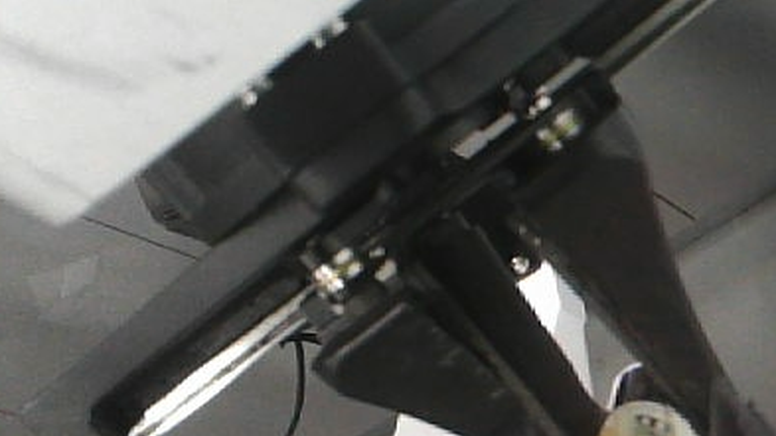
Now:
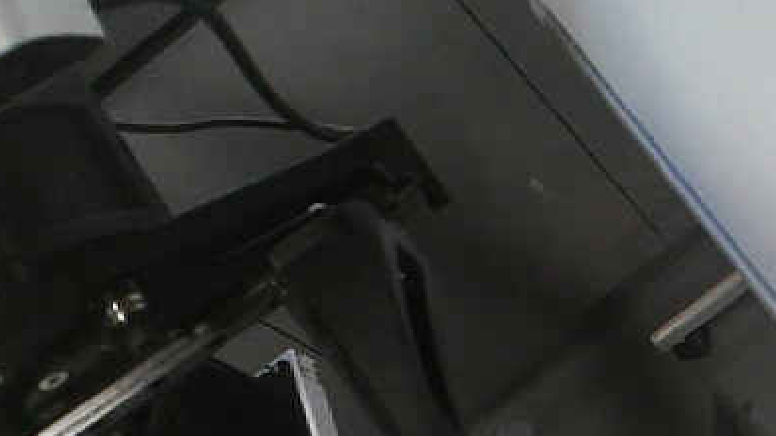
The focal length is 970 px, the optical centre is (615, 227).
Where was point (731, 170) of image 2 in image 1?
out of view
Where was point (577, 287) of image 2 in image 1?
out of view
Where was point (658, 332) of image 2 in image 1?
out of view
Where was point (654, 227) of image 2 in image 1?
out of view
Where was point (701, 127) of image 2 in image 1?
out of view
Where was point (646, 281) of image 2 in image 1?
out of view
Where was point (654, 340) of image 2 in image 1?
out of view
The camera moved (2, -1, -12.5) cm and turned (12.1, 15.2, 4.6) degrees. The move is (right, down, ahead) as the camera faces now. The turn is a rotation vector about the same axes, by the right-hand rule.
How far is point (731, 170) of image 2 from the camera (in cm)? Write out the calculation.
Match in image 1: out of view, so can't triangulate
Depth by eye ≈ 57.4 cm
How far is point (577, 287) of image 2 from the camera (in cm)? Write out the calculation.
Match in image 1: out of view, so can't triangulate
Depth by eye ≈ 127.6 cm
